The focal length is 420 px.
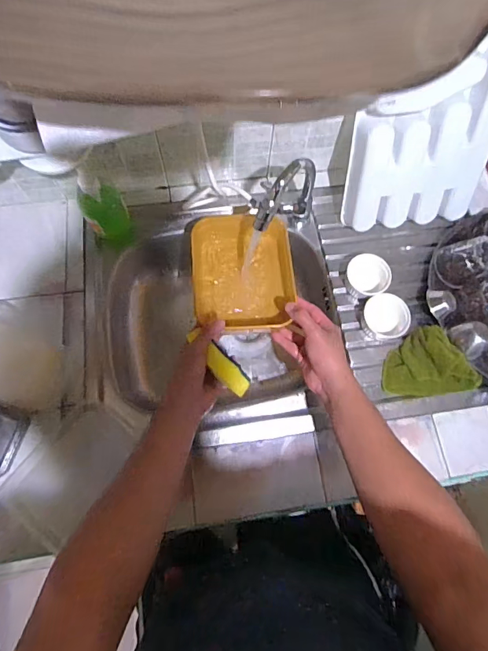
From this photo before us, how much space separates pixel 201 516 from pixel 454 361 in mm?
461

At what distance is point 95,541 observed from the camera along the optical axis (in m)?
0.45

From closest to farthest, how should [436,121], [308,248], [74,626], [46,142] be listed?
[46,142] < [74,626] < [436,121] < [308,248]

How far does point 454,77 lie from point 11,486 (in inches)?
35.53

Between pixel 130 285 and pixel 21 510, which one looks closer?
pixel 21 510

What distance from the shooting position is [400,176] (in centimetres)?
70.3

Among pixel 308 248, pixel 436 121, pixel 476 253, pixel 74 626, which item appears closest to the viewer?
pixel 74 626

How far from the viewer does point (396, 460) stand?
0.51 m

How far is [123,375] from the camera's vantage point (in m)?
0.79

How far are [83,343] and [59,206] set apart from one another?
0.28 meters

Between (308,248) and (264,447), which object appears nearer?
(264,447)

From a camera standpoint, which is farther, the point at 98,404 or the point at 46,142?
the point at 98,404

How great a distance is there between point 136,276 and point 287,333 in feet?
1.18

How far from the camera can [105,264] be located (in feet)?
2.55

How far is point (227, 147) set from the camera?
0.73 meters

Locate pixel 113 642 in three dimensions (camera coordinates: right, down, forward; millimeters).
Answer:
(-118, 282, 423)

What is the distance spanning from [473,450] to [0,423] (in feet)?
2.46

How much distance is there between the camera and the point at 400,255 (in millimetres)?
824

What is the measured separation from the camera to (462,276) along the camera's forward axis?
76.3 centimetres

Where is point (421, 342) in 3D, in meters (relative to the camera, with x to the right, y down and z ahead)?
(0.298, 0.024, 0.723)

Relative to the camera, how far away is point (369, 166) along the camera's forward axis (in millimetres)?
678

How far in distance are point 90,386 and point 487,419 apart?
66.1 cm

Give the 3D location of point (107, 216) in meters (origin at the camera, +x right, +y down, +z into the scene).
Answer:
(-0.247, -0.199, 0.750)
